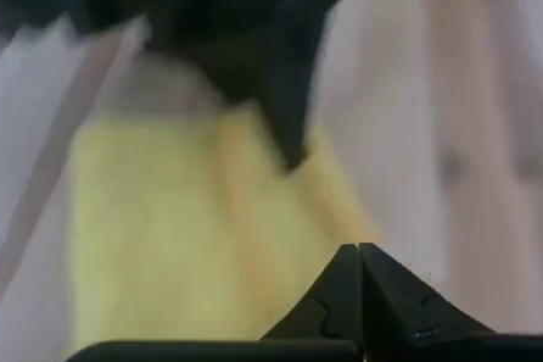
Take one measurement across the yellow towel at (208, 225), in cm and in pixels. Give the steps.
Physical size: about 12.6 cm
Opposite edges: (71, 233), (364, 217)
Size in the image = sqrt((364 - 71)^2 + (233 - 217)^2) = 293 px
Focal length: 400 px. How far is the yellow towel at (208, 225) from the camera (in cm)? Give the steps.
Distance = focal length * physical size / size in the image = 400 * 12.6 / 293 = 17.2 cm
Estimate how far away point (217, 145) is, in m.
0.191
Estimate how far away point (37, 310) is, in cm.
14.8
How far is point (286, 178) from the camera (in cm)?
18.8
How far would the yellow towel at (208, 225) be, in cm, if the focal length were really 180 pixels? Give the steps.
Distance = focal length * physical size / size in the image = 180 * 12.6 / 293 = 7.7 cm
